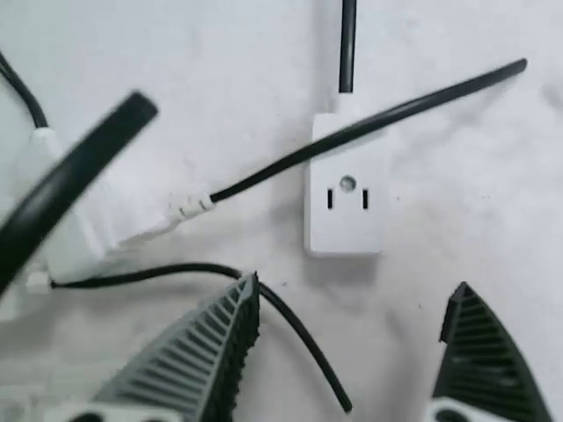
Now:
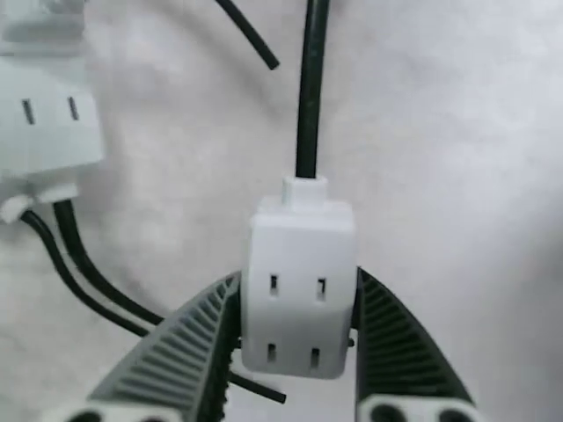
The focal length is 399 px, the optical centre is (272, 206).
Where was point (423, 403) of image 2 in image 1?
on the gripper
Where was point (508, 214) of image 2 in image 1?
out of view
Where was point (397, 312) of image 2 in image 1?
on the gripper
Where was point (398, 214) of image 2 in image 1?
out of view
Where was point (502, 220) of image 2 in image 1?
out of view
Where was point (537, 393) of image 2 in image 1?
out of view
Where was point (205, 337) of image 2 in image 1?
on the gripper
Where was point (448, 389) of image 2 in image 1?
on the gripper
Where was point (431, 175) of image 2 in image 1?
out of view
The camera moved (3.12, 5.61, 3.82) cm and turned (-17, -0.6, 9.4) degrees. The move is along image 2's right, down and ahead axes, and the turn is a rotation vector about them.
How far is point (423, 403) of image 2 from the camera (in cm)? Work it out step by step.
Same point in image 1: it moves with the camera, so can't triangulate
Estimated depth ~ 7.5 cm
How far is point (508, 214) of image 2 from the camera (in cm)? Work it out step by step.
Same point in image 1: out of view, so can't triangulate
Estimated depth ~ 13.8 cm
